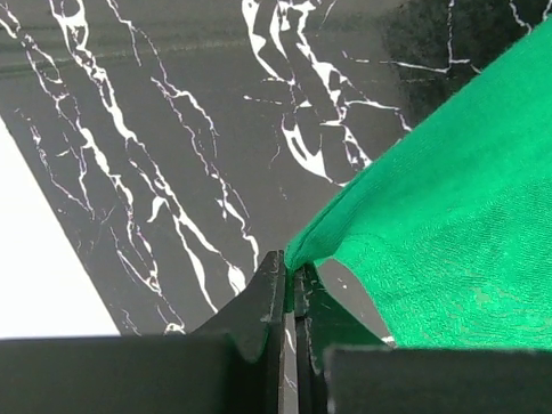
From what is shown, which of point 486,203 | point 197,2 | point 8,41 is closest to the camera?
point 486,203

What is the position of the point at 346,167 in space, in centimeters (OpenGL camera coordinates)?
(2.8, 1.6, -17.8)

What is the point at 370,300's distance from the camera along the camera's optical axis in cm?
19.4

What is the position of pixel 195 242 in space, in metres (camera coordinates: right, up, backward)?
(-0.044, -0.019, -0.247)

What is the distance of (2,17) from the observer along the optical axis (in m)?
0.271

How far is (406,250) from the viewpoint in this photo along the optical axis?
0.528 feet

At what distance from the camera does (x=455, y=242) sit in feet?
0.500

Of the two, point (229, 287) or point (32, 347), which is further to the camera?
point (229, 287)

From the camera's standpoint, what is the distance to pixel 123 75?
0.759 ft

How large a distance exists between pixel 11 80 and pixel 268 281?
26.5 cm

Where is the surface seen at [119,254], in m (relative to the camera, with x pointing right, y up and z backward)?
(-0.102, -0.031, -0.294)

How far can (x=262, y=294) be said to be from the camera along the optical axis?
9.8 centimetres

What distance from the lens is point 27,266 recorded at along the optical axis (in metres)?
0.355

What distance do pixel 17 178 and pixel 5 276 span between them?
0.075 m

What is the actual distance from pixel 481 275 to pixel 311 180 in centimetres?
7.7

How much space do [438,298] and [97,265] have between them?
0.238 metres

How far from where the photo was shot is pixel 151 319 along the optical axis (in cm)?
30.1

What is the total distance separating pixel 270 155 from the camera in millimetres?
197

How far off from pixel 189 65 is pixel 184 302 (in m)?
0.142

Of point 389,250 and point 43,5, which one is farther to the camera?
point 43,5

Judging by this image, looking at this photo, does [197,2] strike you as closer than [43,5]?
Yes

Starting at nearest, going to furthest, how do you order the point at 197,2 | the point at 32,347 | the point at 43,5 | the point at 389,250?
the point at 32,347 < the point at 389,250 < the point at 197,2 < the point at 43,5

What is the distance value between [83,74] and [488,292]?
0.753 ft
